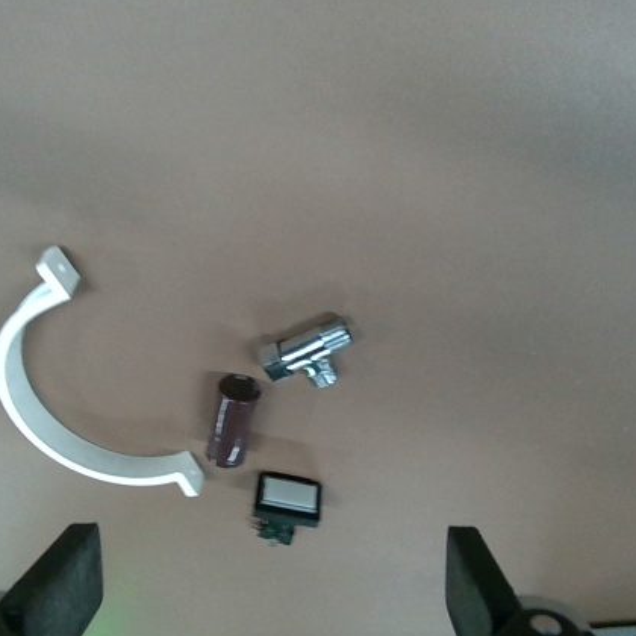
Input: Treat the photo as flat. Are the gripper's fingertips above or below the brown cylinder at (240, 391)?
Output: Below.
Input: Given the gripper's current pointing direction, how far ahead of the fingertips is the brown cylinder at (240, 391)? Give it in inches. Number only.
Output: 8.9
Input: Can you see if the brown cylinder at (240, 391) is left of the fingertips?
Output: Yes.
